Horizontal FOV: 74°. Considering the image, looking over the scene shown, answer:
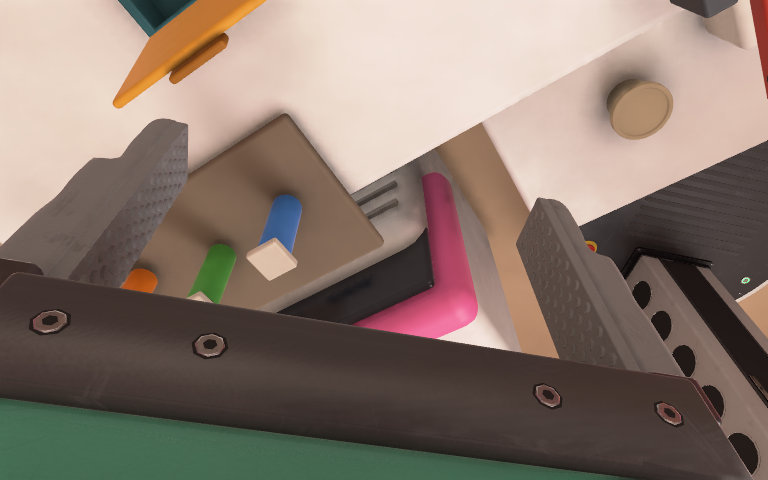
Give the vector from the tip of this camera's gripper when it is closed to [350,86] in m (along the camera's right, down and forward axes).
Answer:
(-0.023, -0.115, 0.270)

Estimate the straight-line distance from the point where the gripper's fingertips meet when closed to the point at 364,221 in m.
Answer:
0.336

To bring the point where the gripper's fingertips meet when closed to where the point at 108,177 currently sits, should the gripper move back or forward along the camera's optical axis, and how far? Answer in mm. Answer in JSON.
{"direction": "back", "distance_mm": 47}

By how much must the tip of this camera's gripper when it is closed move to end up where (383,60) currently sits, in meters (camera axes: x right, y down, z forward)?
(0.006, -0.133, 0.257)

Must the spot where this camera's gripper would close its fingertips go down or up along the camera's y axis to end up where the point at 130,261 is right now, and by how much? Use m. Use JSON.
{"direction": "down", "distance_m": 0.022}

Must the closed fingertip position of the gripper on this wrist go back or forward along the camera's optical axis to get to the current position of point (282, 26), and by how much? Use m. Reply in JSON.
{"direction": "forward", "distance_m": 0.242}

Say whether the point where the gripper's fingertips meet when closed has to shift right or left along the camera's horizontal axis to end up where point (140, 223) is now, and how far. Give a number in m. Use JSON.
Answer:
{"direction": "left", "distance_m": 0.054}

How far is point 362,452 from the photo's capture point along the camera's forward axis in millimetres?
62

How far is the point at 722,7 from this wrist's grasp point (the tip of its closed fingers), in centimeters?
28.2

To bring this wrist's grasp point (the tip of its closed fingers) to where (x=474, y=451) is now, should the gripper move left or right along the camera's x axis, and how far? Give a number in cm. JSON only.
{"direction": "right", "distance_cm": 1.8}

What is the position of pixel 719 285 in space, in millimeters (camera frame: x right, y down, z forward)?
(747, 101, 1127)

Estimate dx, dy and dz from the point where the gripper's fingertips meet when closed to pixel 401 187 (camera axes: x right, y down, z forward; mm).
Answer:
(36, -73, 701)

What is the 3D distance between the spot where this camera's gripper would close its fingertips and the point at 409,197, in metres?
0.683

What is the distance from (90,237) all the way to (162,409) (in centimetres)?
5.5

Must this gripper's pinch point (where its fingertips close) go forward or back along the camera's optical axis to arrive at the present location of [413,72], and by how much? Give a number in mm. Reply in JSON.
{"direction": "forward", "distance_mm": 263}

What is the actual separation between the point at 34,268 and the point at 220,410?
1.93 inches

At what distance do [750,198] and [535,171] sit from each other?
2.199ft

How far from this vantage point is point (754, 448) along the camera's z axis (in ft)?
2.614

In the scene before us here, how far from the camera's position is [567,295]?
13.5 centimetres

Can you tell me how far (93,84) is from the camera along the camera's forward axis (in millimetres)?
432
